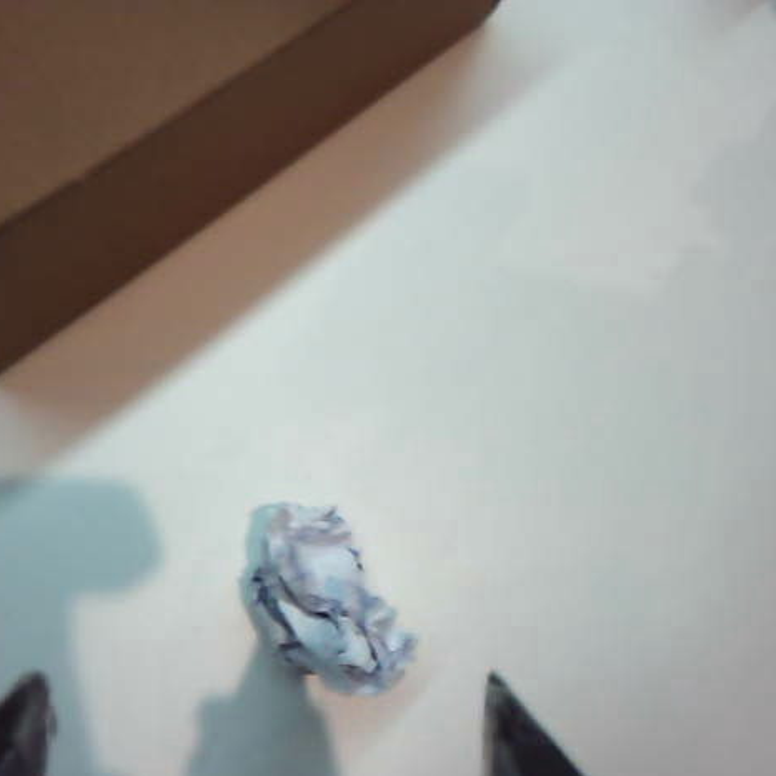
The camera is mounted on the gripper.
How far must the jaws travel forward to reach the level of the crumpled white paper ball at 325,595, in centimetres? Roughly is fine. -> 7cm
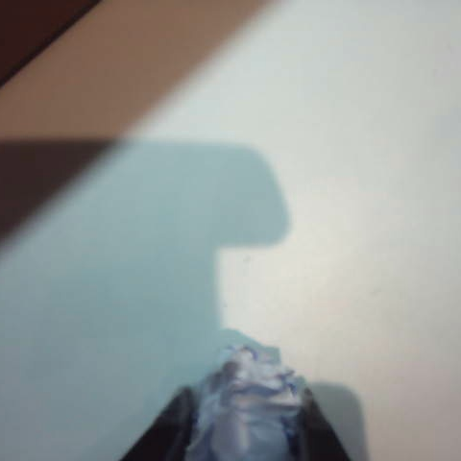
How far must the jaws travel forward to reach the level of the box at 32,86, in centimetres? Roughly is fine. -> 4cm
